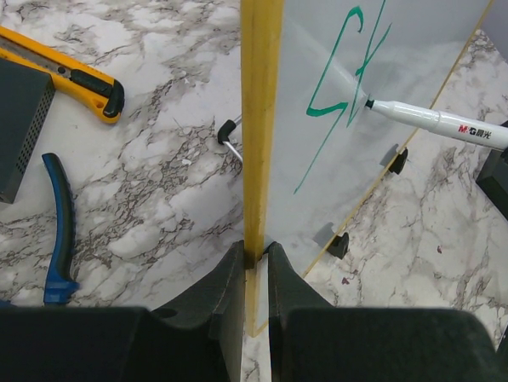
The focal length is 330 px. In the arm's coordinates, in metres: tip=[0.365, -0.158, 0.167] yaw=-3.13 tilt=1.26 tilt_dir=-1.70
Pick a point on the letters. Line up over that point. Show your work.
Letters: pixel (358, 73)
Spot straight below the gripper: (258, 251)
Error right in the image ≈ 0.009 m
Error up in the image ≈ 0.046 m
Image right, in the arm's axes = (cos(yaw), sin(yaw)) = (cos(-3.13), sin(-3.13)) = (-1.000, -0.012)
Image up, in the arm's axes = (-sin(yaw), cos(yaw)) = (0.012, -1.000)
Move = error right · image right + error up · image up = 0.009 · (-1.000, -0.012) + 0.046 · (0.012, -1.000) = (-0.008, -0.046) m
New position = tip + move = (0.365, -0.158) + (-0.008, -0.046) = (0.357, -0.204) m
Distance to move = √((-0.008)² + (-0.046)²) = 0.047 m
Lined up to begin with (within 0.02 m)? 0.047 ≥ 0.02, so no
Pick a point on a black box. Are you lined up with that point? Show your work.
Black box: pixel (19, 119)
Spot straight below the gripper: (258, 251)
Error right in the image ≈ -0.141 m
Error up in the image ≈ 0.110 m
Image right, in the arm's axes = (cos(yaw), sin(yaw)) = (cos(-3.13), sin(-3.13)) = (-1.000, -0.012)
Image up, in the arm's axes = (-sin(yaw), cos(yaw)) = (0.012, -1.000)
Move = error right · image right + error up · image up = -0.141 · (-1.000, -0.012) + 0.110 · (0.012, -1.000) = (0.142, -0.108) m
New position = tip + move = (0.365, -0.158) + (0.142, -0.108) = (0.507, -0.266) m
Distance to move = √(0.142² + (-0.108)²) = 0.178 m
Lined up (within 0.02 m)? 0.178 ≥ 0.02, so no
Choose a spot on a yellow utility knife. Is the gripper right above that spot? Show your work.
Yellow utility knife: pixel (67, 77)
Spot straight below the gripper: (258, 251)
Error right in the image ≈ -0.121 m
Error up in the image ≈ 0.158 m
Image right, in the arm's axes = (cos(yaw), sin(yaw)) = (cos(-3.13), sin(-3.13)) = (-1.000, -0.012)
Image up, in the arm's axes = (-sin(yaw), cos(yaw)) = (0.012, -1.000)
Move = error right · image right + error up · image up = -0.121 · (-1.000, -0.012) + 0.158 · (0.012, -1.000) = (0.123, -0.157) m
New position = tip + move = (0.365, -0.158) + (0.123, -0.157) = (0.488, -0.315) m
Distance to move = √(0.123² + (-0.157)²) = 0.199 m
Lined up (within 0.02 m)? 0.199 ≥ 0.02, so no
